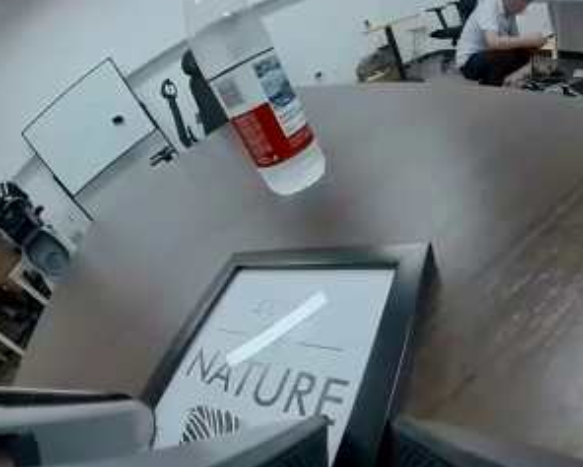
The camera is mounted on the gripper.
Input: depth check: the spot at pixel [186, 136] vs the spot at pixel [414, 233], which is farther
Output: The spot at pixel [186, 136] is the farther one.
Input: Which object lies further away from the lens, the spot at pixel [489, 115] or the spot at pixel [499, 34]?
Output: Looks like the spot at pixel [499, 34].
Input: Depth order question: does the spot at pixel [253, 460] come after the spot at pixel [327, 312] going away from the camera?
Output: Nope.
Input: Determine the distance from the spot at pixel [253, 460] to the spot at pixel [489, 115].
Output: About 32.5 cm, straight-line.
